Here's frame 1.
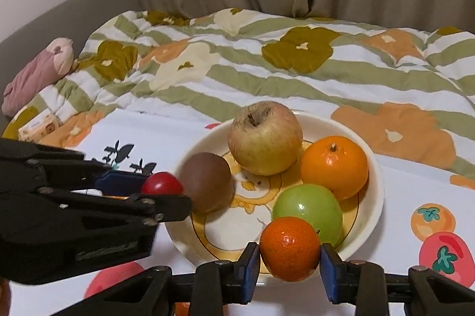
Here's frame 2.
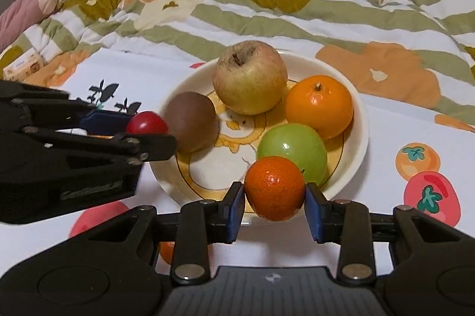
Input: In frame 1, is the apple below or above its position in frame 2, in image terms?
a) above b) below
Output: b
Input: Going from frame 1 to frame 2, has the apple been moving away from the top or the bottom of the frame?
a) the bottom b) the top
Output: a
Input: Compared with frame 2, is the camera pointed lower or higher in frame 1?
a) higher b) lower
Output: a
